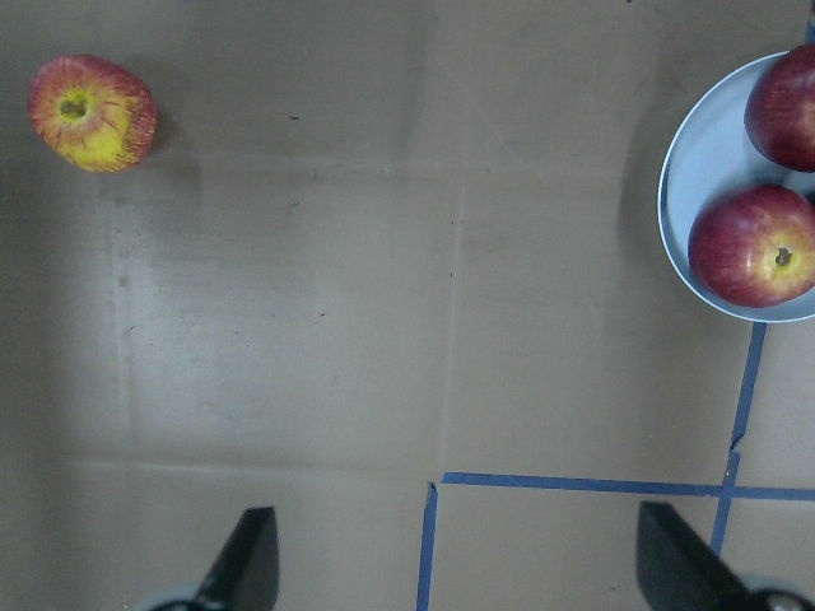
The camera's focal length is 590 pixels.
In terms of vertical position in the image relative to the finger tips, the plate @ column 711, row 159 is further up.
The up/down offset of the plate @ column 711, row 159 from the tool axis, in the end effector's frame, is 133 millimeters up.
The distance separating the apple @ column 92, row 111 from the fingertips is 327 millimeters.
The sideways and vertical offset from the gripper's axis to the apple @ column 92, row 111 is 203 millimeters left and 154 millimeters up.
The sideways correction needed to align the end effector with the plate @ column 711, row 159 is 194 millimeters right.
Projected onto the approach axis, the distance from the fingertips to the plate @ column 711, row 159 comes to 264 millimeters.
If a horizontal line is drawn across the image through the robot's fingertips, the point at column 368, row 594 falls below it.
